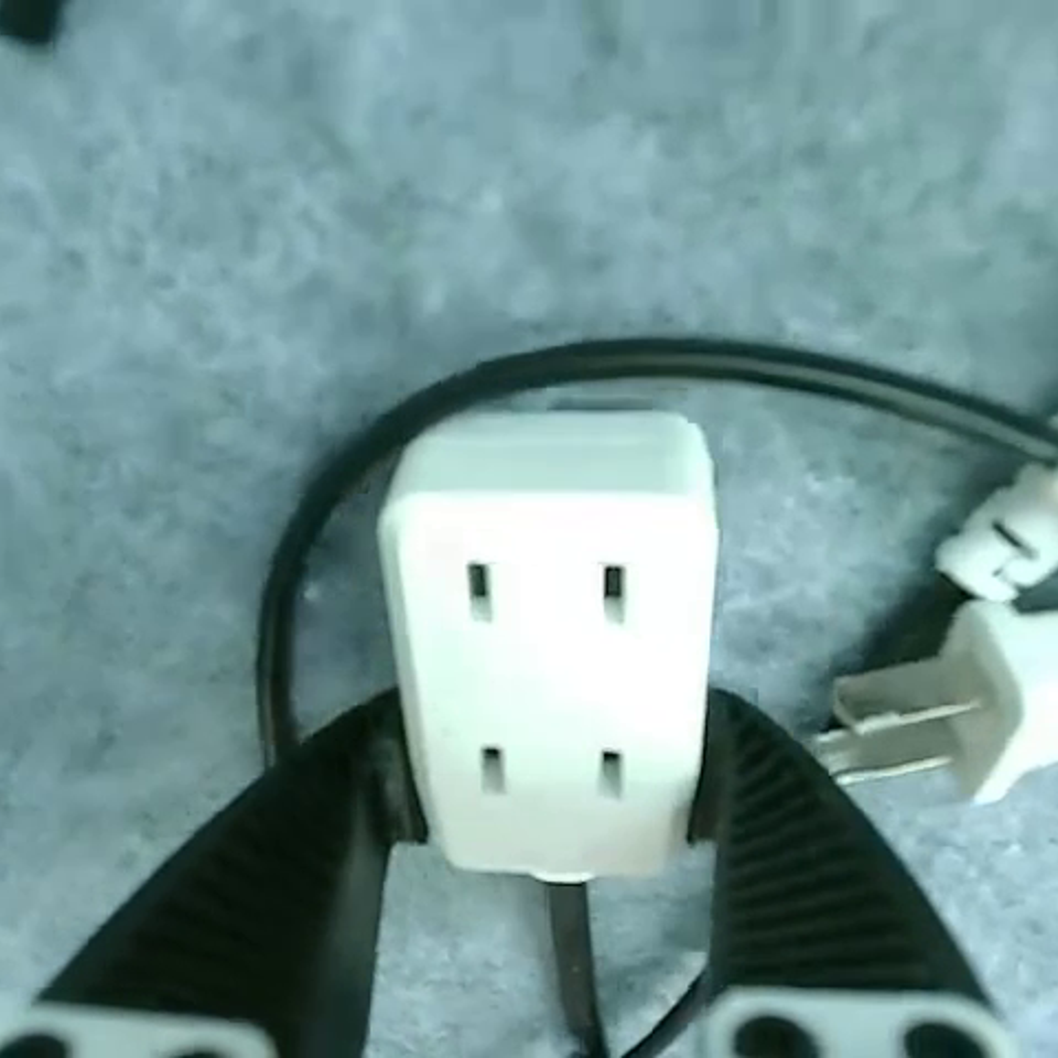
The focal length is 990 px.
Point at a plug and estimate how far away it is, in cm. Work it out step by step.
Pixel: (547, 541)
Endpoints: (395, 646), (708, 646)
Size in the image = 708 - 395 = 313 px
Real size: about 3.1 cm
Depth = focal length * real size / size in the image = 990 * 3.1 / 313 = 9.8 cm
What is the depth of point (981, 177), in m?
0.097
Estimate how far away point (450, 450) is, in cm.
9.6
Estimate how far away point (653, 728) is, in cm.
10.3
